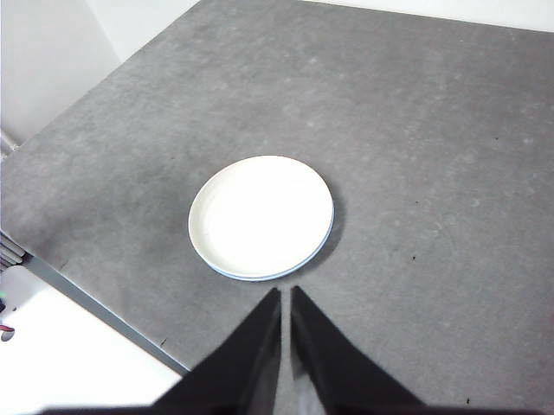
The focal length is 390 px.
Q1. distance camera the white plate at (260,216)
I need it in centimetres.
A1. 55.7

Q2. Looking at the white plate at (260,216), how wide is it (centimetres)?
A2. 20.0

